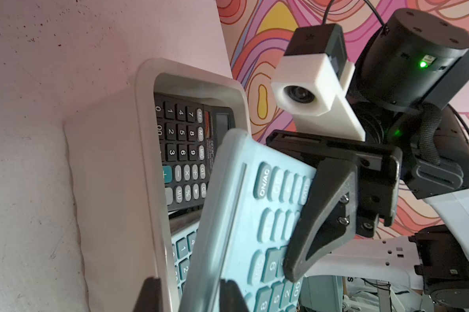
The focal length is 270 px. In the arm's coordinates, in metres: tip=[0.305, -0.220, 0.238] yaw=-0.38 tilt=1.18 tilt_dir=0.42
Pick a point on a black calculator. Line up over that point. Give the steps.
Black calculator: pixel (187, 142)
Spot straight below the gripper: (207, 295)
Offset right in the picture ~ 0.153 m (measured parallel to the ground, though from here the point appears left of the landing spot)
Offset up in the picture ~ 0.105 m
Picture right, in the arm's axes = (cos(yaw), sin(yaw)) = (cos(-0.38), sin(-0.38)) = (0.929, -0.371)
Picture up, in the arm's axes = (-sin(yaw), cos(yaw)) = (0.371, 0.929)
Move = offset right * picture right + offset up * picture up = 0.153 * (0.929, -0.371) + 0.105 * (0.371, 0.929) = (0.181, 0.041) m
New position = tip + move = (0.305, -0.220) + (0.181, 0.041) = (0.486, -0.179) m
Length of the move = sqrt(0.181**2 + 0.041**2) = 0.186 m
Already lined up (within 0.02 m)? 0.186 >= 0.02, so no
